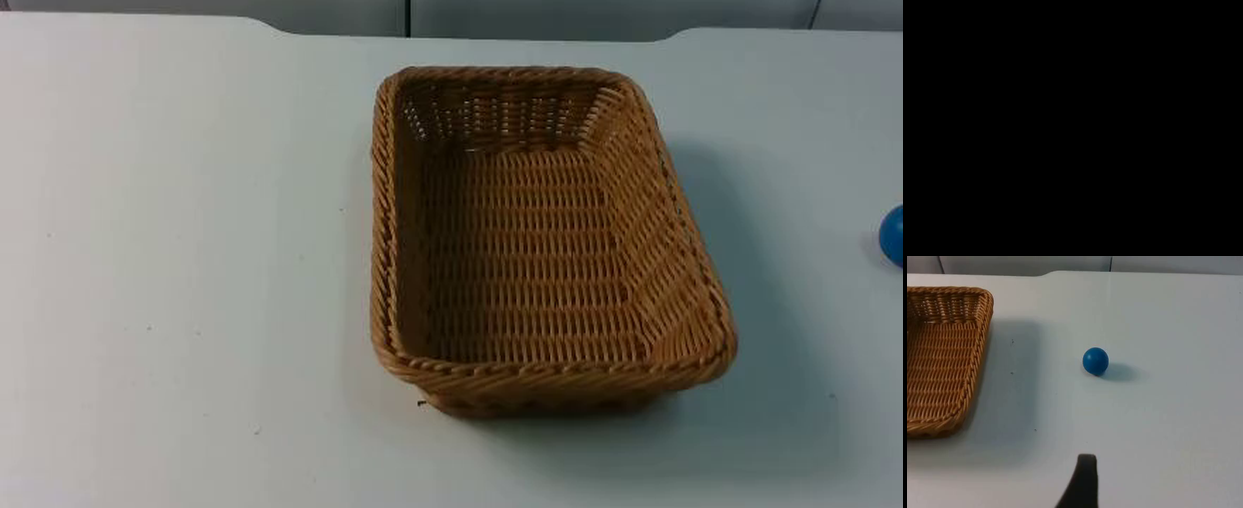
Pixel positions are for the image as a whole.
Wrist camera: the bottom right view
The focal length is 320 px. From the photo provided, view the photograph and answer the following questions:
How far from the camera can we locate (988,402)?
19.40 inches

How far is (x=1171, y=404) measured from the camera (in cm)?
49.7

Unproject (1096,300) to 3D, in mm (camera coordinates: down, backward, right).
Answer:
(-191, -677, 46)

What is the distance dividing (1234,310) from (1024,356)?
0.441 meters

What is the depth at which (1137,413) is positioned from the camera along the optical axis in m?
0.485

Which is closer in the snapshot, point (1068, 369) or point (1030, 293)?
point (1068, 369)

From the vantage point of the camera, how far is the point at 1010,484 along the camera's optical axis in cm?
40.7

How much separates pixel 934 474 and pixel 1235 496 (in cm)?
38.0

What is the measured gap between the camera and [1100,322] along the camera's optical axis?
0.628 metres

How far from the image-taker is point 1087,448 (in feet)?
1.454

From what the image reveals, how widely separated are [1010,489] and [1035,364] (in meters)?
0.225

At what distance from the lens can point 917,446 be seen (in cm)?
44.1

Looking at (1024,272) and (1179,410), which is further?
(1024,272)

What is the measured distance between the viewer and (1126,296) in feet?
2.263

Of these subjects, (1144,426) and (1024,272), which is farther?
(1024,272)

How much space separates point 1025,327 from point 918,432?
0.283m

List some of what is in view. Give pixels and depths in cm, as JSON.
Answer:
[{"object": "small blue ball", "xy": [1095, 361], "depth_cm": 50.3}]

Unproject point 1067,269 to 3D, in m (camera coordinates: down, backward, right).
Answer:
(-0.303, -0.803, -0.016)
